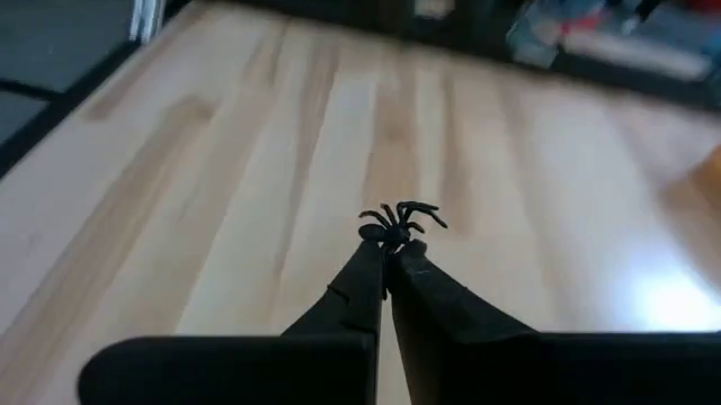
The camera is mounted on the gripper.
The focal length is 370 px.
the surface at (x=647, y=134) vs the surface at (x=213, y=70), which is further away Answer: the surface at (x=647, y=134)
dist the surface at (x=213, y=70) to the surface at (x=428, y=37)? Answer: roughly 255 millimetres
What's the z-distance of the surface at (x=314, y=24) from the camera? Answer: roughly 433 millimetres
